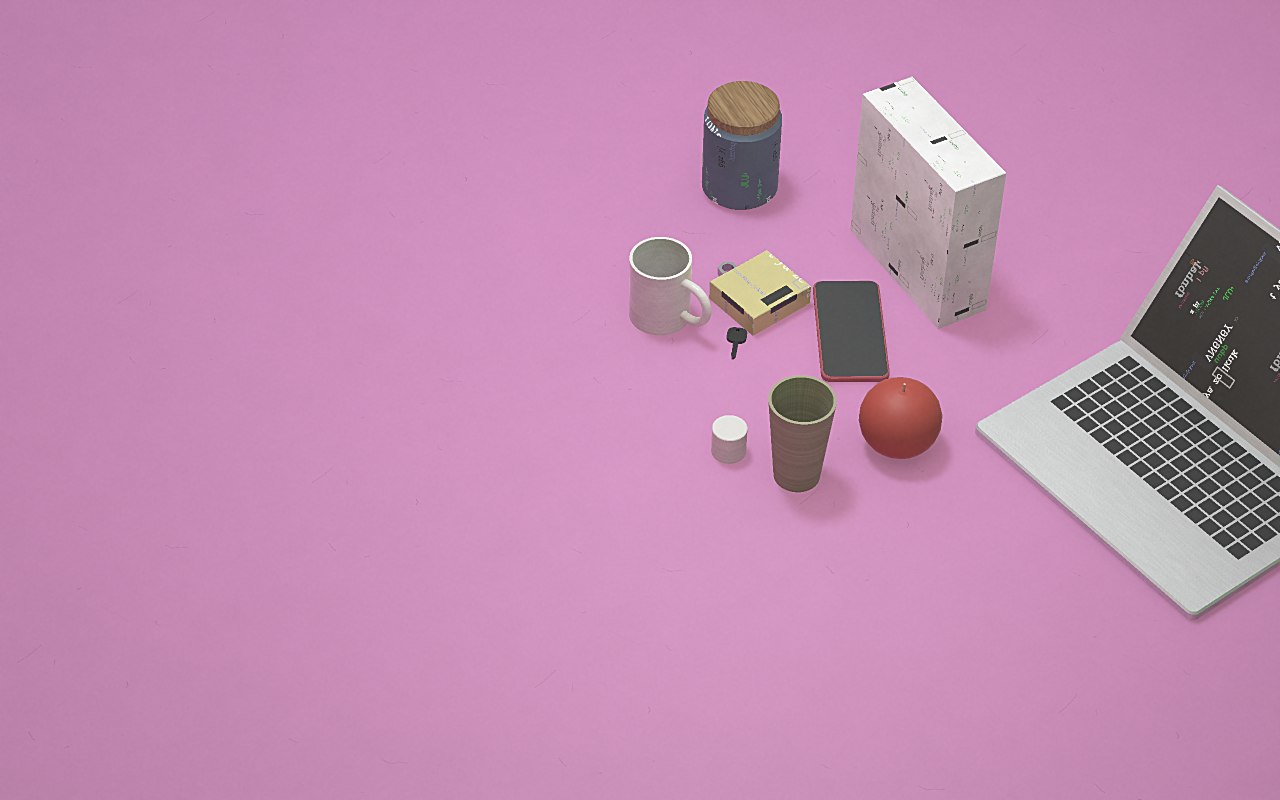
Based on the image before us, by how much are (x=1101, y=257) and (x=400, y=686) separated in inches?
36.68

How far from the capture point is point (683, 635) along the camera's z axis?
2.443 m

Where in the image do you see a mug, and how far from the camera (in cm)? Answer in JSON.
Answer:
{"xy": [663, 287], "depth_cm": 267.3}

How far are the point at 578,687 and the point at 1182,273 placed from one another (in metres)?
0.776

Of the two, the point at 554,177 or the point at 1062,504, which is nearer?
the point at 1062,504

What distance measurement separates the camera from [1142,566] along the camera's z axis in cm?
249.1

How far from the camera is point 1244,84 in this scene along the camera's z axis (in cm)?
302.1

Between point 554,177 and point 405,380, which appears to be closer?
point 405,380

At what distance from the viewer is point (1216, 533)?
2.522 m

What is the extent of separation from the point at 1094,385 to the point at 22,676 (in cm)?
110.2

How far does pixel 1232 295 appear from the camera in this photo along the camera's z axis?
262.3 cm

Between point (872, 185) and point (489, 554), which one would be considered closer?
point (489, 554)

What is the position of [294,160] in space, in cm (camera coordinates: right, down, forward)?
(-38.8, -26.9, 291.2)

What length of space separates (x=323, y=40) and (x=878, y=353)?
2.670 feet

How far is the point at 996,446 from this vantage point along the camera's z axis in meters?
2.602

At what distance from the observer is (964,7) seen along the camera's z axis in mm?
3118

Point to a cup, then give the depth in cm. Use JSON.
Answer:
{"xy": [800, 430], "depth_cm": 249.3}

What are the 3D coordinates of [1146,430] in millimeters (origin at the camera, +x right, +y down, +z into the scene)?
(510, 31, 2615)

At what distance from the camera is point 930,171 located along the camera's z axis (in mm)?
2626
